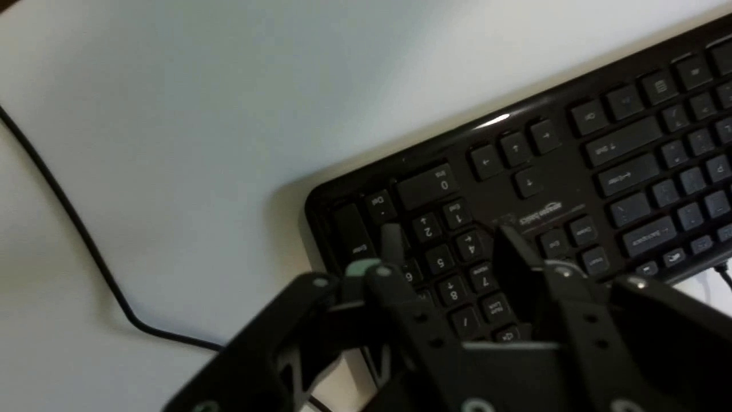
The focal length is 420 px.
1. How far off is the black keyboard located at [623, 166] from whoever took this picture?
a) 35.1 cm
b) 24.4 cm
b
